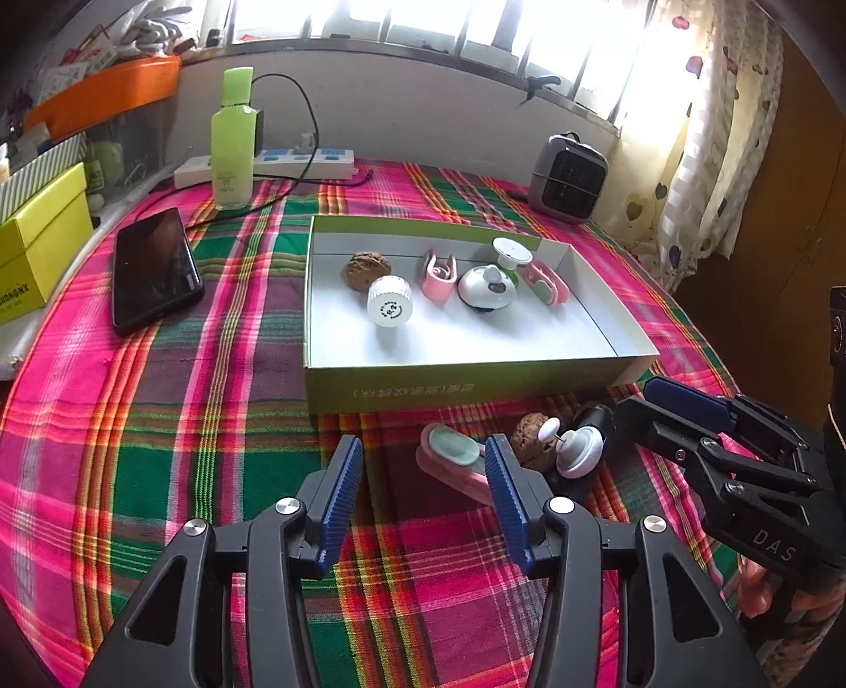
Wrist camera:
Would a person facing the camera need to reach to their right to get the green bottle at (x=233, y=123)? yes
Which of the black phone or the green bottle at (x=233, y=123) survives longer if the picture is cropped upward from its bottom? the green bottle
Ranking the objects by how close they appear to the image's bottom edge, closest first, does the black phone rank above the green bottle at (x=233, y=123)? yes
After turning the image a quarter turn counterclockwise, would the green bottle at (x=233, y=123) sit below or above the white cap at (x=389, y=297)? below
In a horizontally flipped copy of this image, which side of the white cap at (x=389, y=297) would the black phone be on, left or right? right
